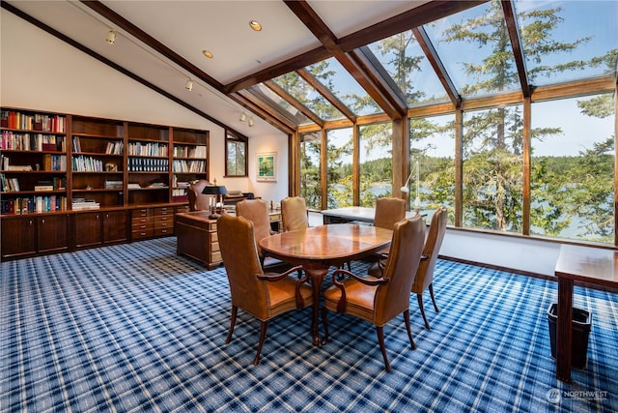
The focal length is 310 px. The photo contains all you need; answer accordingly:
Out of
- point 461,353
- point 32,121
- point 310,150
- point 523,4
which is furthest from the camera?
point 310,150

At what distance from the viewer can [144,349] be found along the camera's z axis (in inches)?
94.1

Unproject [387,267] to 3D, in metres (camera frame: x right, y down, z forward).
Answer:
(0.52, 0.40, 2.04)

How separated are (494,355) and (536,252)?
236cm

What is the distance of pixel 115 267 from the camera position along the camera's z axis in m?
4.42

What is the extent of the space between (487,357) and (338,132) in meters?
4.82

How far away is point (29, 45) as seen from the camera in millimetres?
5113

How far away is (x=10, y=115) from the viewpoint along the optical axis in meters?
4.78

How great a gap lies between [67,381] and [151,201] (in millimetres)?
5177

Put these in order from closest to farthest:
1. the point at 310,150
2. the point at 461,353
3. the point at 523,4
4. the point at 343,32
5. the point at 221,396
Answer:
the point at 221,396 → the point at 461,353 → the point at 523,4 → the point at 343,32 → the point at 310,150

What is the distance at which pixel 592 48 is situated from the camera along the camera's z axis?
3268mm

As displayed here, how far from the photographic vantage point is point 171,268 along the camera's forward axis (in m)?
4.39

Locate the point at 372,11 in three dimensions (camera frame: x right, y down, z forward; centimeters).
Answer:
(66, -203, 323)

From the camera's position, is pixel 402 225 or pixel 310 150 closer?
pixel 402 225

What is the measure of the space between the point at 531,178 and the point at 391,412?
366cm

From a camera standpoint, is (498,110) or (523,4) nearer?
(523,4)

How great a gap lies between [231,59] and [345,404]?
4793 millimetres

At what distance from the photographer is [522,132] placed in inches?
160

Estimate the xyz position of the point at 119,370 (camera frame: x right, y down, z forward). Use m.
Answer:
(-1.30, 1.13, 2.13)

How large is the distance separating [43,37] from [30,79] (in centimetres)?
78

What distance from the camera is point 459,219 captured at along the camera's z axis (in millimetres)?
4699

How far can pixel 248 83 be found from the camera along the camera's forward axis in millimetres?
5340

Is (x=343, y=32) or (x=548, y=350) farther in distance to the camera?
(x=343, y=32)
